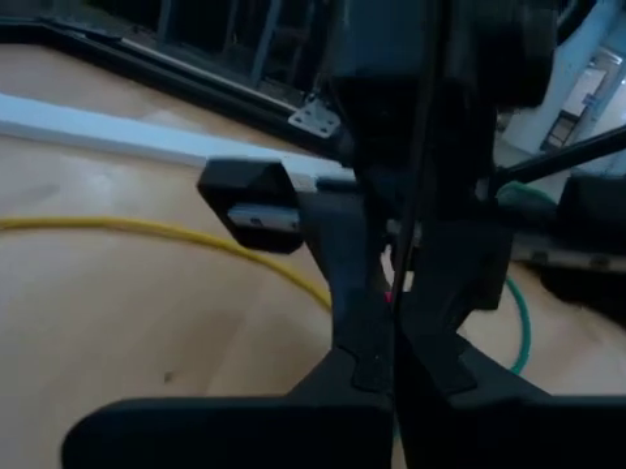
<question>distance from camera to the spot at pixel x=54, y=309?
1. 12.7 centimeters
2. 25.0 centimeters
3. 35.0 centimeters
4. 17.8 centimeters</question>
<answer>4</answer>
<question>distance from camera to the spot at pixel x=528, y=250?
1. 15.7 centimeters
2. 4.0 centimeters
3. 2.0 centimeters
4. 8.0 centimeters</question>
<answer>1</answer>
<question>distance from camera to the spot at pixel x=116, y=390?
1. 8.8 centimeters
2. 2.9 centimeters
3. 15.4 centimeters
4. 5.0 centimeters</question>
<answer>3</answer>
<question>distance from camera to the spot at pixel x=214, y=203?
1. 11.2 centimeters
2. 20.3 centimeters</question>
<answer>2</answer>
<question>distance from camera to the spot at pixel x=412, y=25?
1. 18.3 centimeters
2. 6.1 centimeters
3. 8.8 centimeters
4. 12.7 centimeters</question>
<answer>4</answer>
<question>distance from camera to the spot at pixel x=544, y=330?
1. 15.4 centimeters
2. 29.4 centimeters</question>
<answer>2</answer>
